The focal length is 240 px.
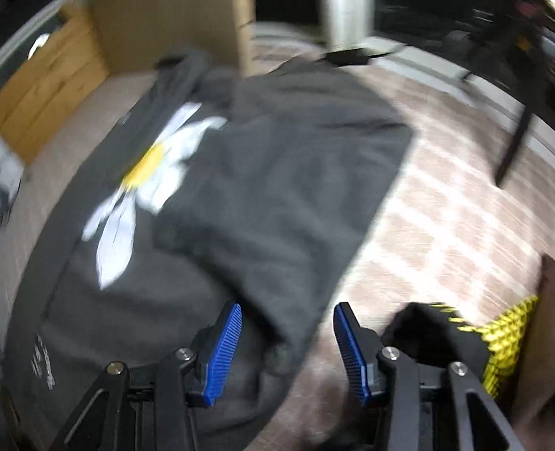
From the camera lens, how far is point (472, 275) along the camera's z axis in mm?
170

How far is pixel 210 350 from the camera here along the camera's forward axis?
3.01 inches

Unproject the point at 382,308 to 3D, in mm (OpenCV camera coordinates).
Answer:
(86, 68, 178)

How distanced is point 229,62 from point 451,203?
327 mm

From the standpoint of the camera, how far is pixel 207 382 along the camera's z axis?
0.062 m

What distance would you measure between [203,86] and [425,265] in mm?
328

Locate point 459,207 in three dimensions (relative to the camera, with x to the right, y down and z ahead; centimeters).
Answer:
(19.0, -2.2, 20.3)

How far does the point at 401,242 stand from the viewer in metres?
0.201

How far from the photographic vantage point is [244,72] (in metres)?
0.279

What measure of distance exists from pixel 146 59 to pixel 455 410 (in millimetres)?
609

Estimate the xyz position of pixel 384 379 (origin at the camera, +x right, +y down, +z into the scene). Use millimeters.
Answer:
(34, 49, 61)

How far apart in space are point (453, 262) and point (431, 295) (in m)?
0.041

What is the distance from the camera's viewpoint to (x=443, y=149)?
0.782 ft

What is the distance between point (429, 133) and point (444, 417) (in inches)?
12.21

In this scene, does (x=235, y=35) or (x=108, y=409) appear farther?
(x=235, y=35)

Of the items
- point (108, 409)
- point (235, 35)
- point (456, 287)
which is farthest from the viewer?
point (235, 35)

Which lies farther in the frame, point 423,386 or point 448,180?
point 448,180

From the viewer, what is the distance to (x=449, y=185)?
0.216m

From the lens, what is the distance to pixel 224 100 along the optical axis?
0.834ft

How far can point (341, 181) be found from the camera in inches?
7.49

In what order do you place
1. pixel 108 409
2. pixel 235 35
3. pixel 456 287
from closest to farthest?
pixel 108 409, pixel 456 287, pixel 235 35

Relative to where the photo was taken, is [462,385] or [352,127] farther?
[352,127]

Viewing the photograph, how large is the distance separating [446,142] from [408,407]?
31.0cm
